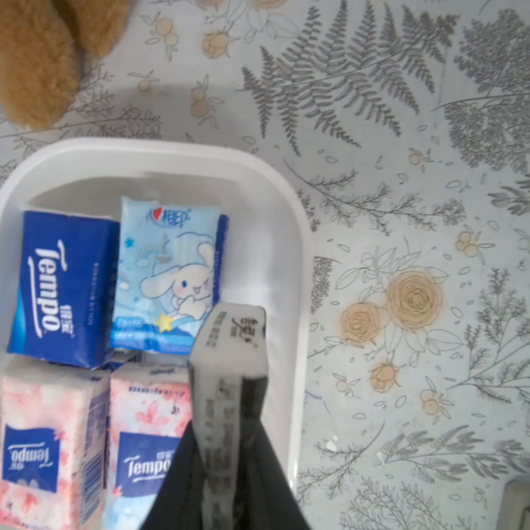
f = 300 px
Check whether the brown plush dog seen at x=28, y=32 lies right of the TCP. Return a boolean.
False
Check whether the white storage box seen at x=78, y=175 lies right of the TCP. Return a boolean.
False
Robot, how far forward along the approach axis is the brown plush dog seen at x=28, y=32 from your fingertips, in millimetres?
136 millimetres.
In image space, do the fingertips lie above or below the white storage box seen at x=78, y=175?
Below.
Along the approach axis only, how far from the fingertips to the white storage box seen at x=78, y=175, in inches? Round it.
4 inches.
